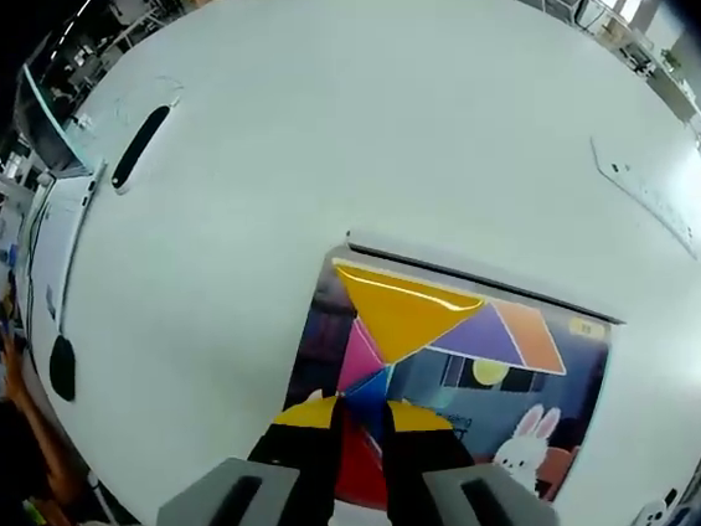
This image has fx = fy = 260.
> Okay, the spot at column 563, row 207 versus the spot at column 360, row 489: which one's closer to the camera? Reply in plain English.
The spot at column 360, row 489, by the look of it.
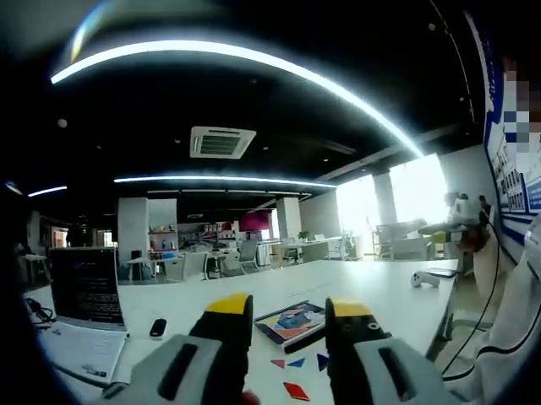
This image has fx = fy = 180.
> Okay, the spot at column 370, row 135 versus the spot at column 368, row 83: which one's closer to the camera? Reply in plain English.
The spot at column 368, row 83, by the look of it.
